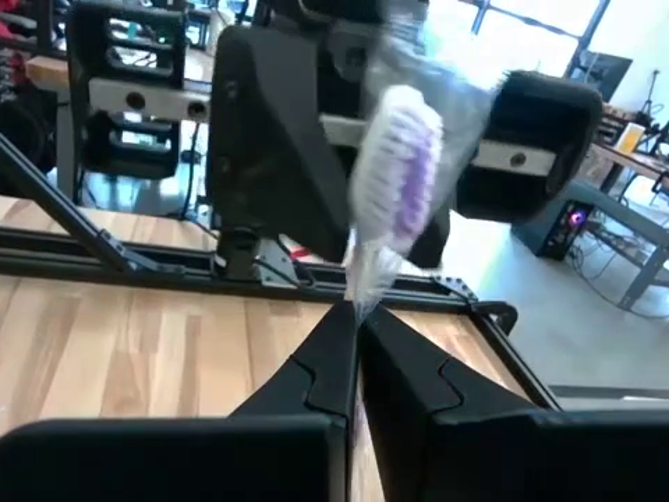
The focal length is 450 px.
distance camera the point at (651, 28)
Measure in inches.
About 158.9in from the camera.
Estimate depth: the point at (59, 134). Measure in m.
Roughly 1.345m from the viewpoint.
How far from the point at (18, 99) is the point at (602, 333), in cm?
roughly 290.4cm
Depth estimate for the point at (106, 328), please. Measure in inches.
It's roughly 18.5in from the lens.
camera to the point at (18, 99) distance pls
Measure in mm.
That's 1341mm.
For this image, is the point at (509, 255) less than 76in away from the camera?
nope
